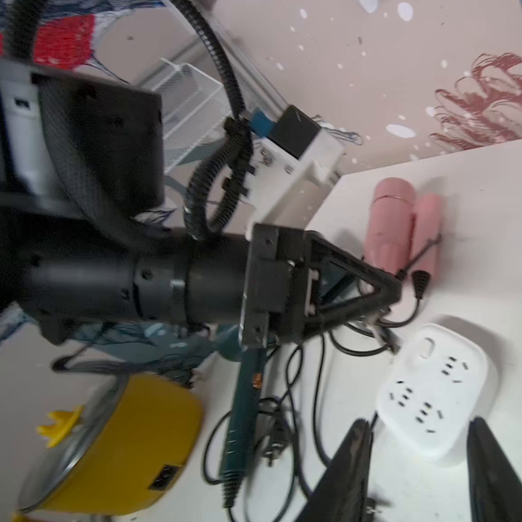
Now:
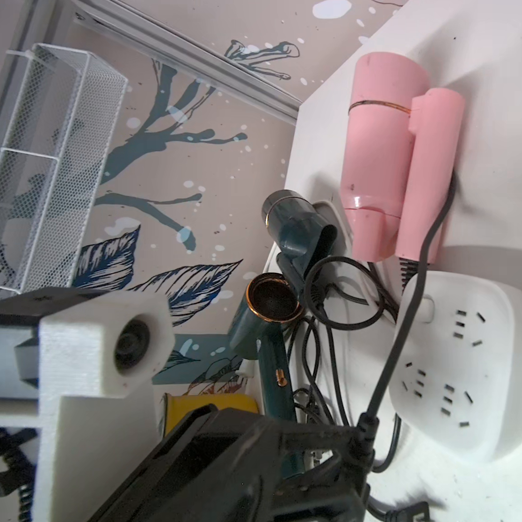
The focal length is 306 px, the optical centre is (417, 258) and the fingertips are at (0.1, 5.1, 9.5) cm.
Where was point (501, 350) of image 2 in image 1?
[473, 389]
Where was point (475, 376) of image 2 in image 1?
[449, 401]
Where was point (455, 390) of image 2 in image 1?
[432, 407]
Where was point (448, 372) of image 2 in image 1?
[430, 394]
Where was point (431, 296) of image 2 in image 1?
[434, 341]
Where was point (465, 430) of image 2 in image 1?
[430, 435]
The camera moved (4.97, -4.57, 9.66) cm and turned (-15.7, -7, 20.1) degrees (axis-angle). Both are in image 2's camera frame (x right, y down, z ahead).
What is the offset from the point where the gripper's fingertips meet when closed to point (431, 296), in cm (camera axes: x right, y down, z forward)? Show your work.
Match in image 1: (434, 341)
Lens distortion: small, but non-square pixels can throw off triangulation
Depth ~ 20.7 cm
Right of the camera ~ 0.9 cm
Down from the camera ~ 2.4 cm
Offset = (right, down, depth) - fingertips = (0.9, 2.4, 20.7) - (0.1, 5.1, 9.5) = (0.8, -2.7, 11.2) cm
Between the fingers? no
